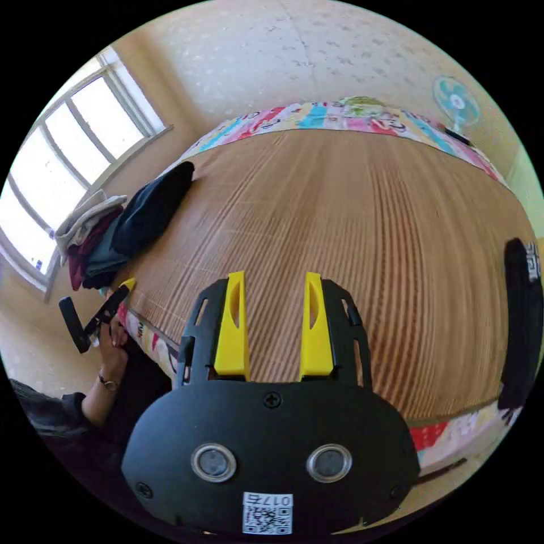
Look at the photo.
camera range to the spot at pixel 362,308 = 0.169 m
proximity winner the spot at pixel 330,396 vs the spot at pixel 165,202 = The spot at pixel 330,396
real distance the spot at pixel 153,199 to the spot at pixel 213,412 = 0.494 m
